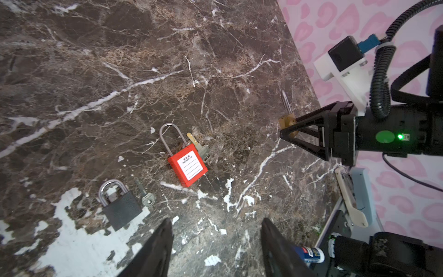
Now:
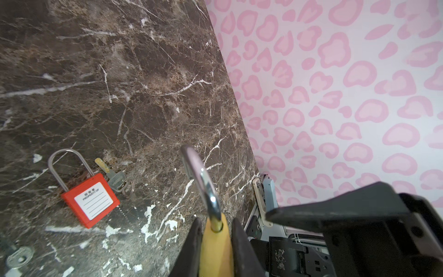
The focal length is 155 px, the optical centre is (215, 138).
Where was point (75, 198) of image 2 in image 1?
[178, 161]
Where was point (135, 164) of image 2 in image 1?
[215, 140]
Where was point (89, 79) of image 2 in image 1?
[179, 68]
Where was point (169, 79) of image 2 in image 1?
[238, 61]
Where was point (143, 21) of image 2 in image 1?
[213, 11]
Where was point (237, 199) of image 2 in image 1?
[316, 188]
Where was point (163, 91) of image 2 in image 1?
[234, 74]
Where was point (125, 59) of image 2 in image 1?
[202, 49]
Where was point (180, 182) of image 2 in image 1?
[254, 161]
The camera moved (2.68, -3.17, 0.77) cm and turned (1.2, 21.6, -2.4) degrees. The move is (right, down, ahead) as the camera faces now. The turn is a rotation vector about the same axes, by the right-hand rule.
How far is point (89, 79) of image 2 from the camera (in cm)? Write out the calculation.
Match in image 1: (179, 68)
Lens distortion: small, but non-square pixels can throw off triangulation
Depth by eye ≈ 21.8 cm
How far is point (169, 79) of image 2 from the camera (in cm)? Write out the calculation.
Match in image 1: (238, 61)
Lens distortion: small, but non-square pixels can throw off triangulation
Depth by eye ≈ 33.5 cm
